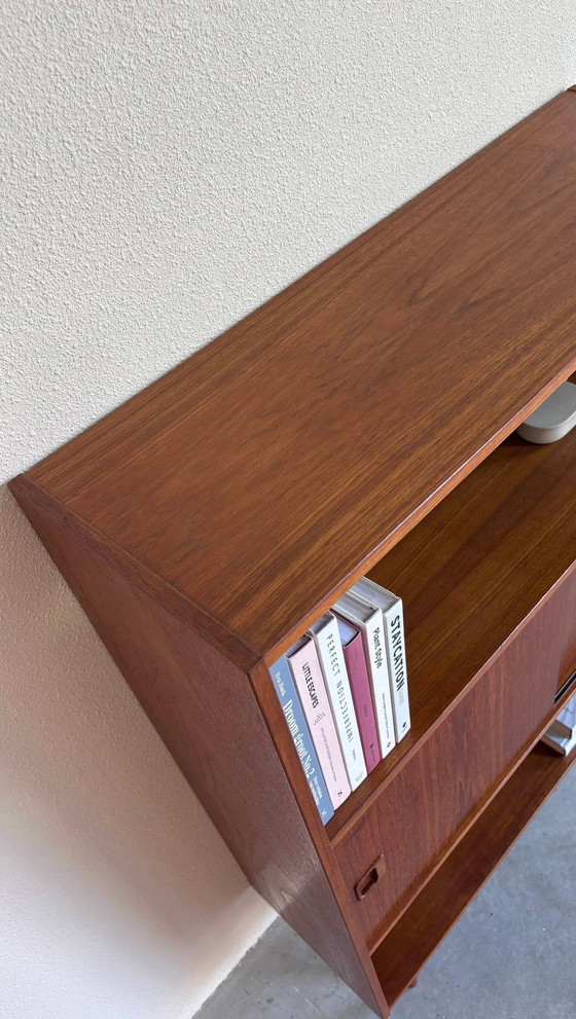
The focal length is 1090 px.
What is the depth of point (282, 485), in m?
1.356
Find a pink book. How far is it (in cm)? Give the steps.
Pixel: (319, 717)
Endpoints: (300, 639), (342, 801)
Size in the image = √((342 - 300)² + (801 - 639)²) = 167 px
Physical size ≈ 21.4 cm
Depth = focal length × physical size / size in the image = 1090 × 21.4 / 167 = 139.7 cm
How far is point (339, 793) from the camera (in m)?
1.499
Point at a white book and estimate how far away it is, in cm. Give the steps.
Pixel: (339, 696)
Endpoints: (323, 616), (358, 785)
Size in the image = √((358 - 323)² + (785 - 616)²) = 173 px
Physical size ≈ 22.3 cm
Depth = focal length × physical size / size in the image = 1090 × 22.3 / 173 = 140.5 cm
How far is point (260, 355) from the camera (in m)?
1.552
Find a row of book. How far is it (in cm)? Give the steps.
Pixel: (347, 692)
Endpoints: (322, 820), (367, 579)
Size in the image = √((367 - 322)² + (820 - 579)²) = 245 px
Physical size ≈ 32.1 cm
Depth = focal length × physical size / size in the image = 1090 × 32.1 / 245 = 142.8 cm
